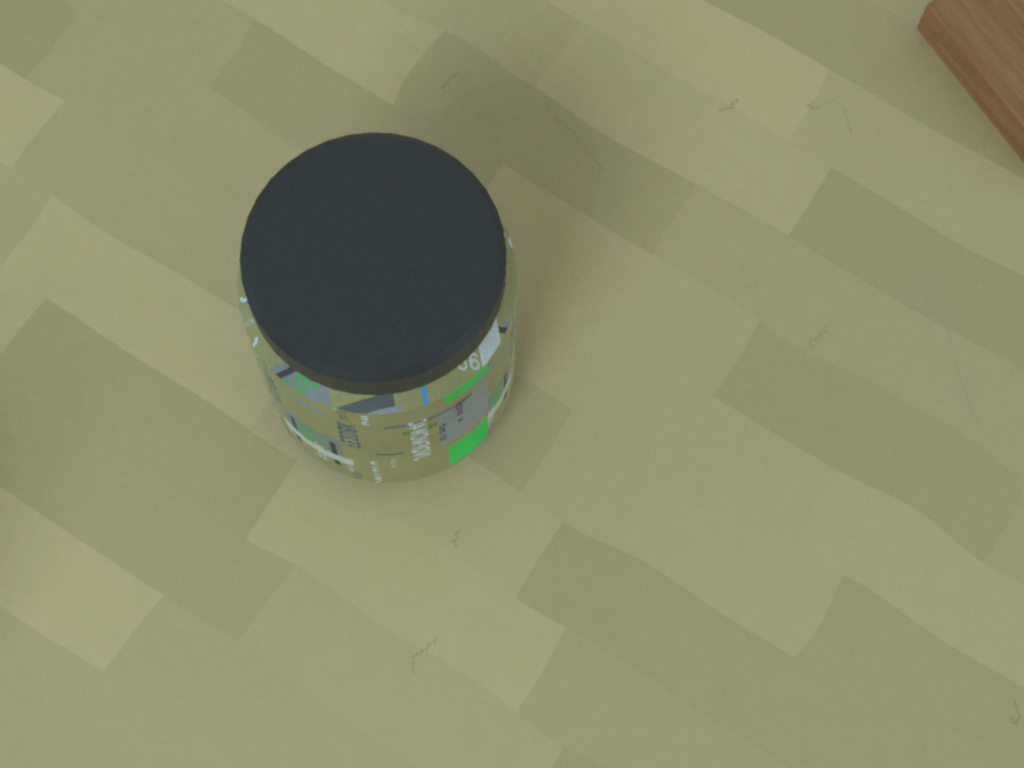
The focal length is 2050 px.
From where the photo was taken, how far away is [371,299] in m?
0.506

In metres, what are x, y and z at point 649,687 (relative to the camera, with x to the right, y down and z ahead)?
(0.039, 0.086, 0.577)

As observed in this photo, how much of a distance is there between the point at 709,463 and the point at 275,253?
156mm

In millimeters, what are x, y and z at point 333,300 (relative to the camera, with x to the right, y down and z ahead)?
(-44, -21, 506)

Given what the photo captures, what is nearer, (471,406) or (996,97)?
(471,406)

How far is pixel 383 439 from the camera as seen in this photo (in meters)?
0.542

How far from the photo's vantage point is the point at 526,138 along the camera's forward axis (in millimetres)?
625

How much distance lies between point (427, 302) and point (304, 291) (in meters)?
0.031

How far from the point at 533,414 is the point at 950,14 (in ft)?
0.577

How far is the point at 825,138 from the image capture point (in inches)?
24.65

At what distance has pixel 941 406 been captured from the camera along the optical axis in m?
0.602

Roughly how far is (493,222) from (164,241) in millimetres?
143

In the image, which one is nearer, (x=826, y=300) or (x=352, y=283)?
(x=352, y=283)

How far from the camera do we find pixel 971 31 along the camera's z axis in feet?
2.028

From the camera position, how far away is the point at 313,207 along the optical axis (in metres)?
0.513

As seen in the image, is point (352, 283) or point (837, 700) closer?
point (352, 283)

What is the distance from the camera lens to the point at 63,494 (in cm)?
59.2
